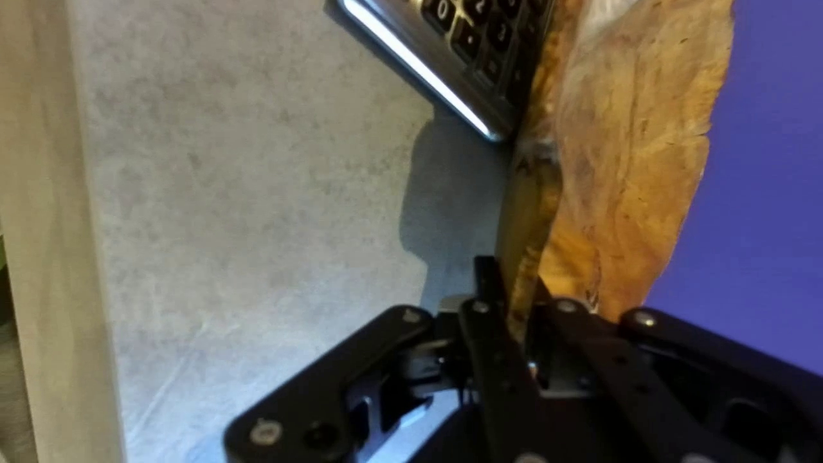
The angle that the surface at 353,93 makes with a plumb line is 90°.
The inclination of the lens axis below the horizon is 37°.
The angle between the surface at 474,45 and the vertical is 86°.
